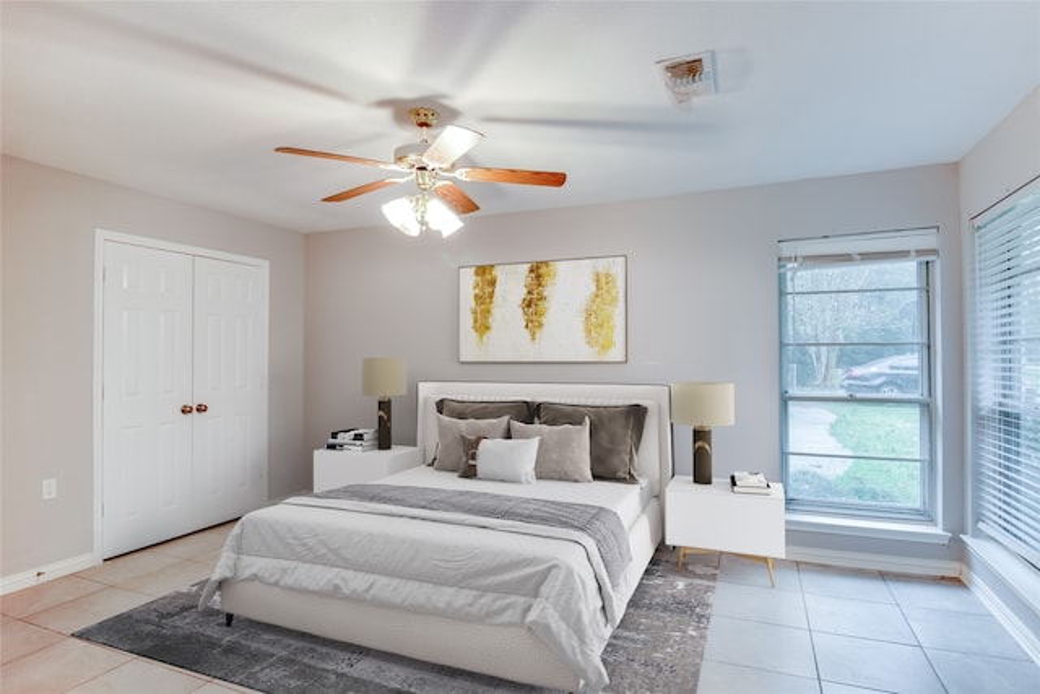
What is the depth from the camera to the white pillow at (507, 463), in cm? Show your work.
Opposite edges: (476, 459), (536, 459)
True size across the line of sight ~ 36.8 cm
Size in pixels = 536 - 476 = 60 px
Focal length ~ 560 px
Distance = focal length * true size / size in pixels = 560 * 36.8 / 60 = 343.5 cm
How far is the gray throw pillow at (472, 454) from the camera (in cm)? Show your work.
Opposite edges: (473, 436), (471, 478)
True size across the line of sight ~ 26.8 cm
Size in pixels = sqrt((473 - 471)**2 + (478 - 436)**2) = 42 px
Distance = focal length * true size / size in pixels = 560 * 26.8 / 42 = 357.3 cm
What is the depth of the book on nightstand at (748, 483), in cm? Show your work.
Opposite edges: (730, 481), (771, 484)
True size across the line of sight ~ 24.0 cm
Size in pixels = sqrt((771 - 730)**2 + (484 - 481)**2) = 41 px
Distance = focal length * true size / size in pixels = 560 * 24.0 / 41 = 327.8 cm
